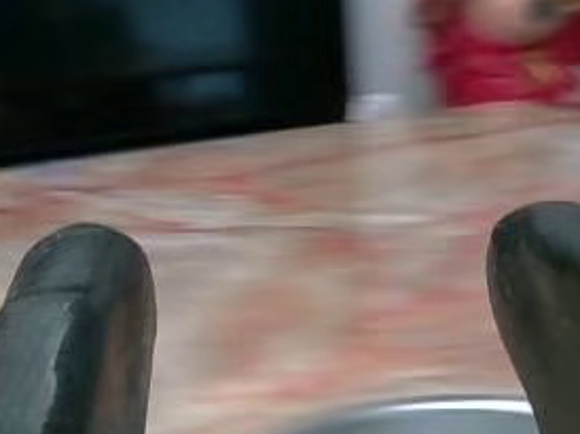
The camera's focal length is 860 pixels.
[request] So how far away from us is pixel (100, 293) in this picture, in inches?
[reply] about 3.0 in
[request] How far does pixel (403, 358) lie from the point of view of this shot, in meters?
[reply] about 0.377 m
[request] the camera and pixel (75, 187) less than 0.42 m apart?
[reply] nope
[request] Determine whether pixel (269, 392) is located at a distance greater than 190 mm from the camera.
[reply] yep
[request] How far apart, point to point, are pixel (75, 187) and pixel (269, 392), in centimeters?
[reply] about 51.2 cm
